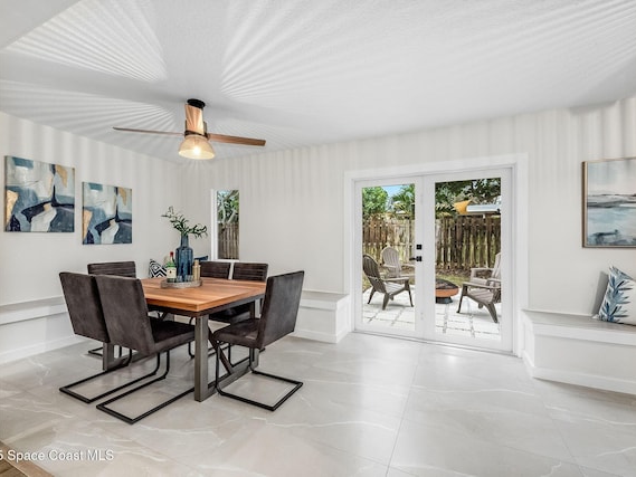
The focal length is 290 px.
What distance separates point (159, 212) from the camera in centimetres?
451

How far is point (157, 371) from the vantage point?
2584mm

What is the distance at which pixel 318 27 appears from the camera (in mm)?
1695

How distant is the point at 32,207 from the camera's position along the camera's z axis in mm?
3107

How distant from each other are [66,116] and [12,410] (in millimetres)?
2614

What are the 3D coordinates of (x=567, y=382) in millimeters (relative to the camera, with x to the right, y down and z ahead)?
(2040, 1180, 2393)

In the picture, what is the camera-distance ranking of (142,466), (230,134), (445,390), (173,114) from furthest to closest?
(230,134), (173,114), (445,390), (142,466)

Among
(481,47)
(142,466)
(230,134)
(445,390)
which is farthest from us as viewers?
(230,134)

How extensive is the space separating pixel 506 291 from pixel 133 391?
11.6 feet

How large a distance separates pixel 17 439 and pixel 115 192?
2.97m

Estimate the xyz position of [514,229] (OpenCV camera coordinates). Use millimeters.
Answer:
(1984, -90, 2952)

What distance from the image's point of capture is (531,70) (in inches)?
83.2

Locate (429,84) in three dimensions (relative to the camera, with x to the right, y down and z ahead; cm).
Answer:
(88, -121, 231)

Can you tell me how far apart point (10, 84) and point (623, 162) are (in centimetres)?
505

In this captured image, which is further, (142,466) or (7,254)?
(7,254)

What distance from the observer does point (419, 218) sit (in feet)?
11.2

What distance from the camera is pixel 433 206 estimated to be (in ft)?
11.0

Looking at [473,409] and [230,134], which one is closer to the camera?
[473,409]

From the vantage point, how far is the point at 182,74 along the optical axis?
85.0 inches

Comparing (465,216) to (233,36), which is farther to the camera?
(465,216)

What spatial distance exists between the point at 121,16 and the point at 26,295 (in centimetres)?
307

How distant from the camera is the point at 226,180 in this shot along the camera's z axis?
4.50 m

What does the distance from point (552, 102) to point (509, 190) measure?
2.77 ft
